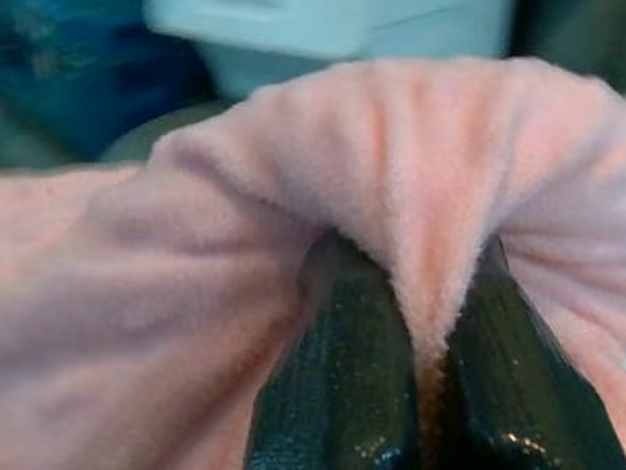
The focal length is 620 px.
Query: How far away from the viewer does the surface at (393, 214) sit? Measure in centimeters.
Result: 7.5 centimeters
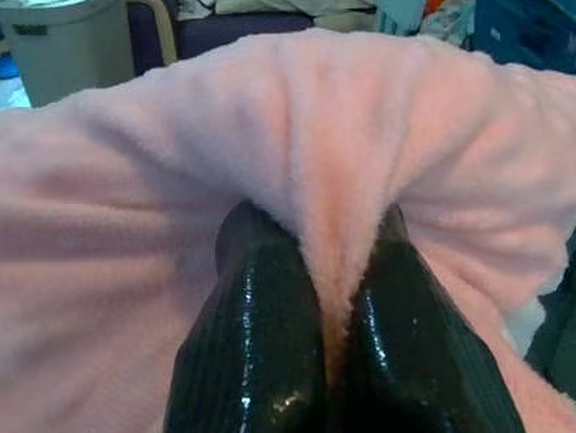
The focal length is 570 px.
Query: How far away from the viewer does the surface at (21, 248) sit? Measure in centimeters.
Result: 11.0 centimeters
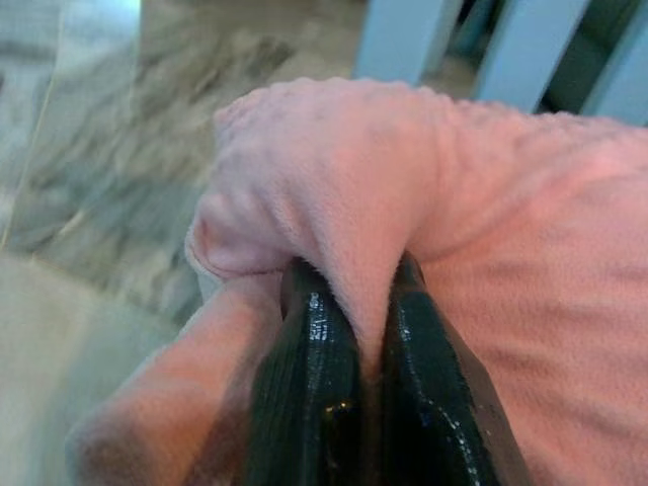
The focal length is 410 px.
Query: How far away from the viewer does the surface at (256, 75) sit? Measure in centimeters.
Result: 94.9 centimeters
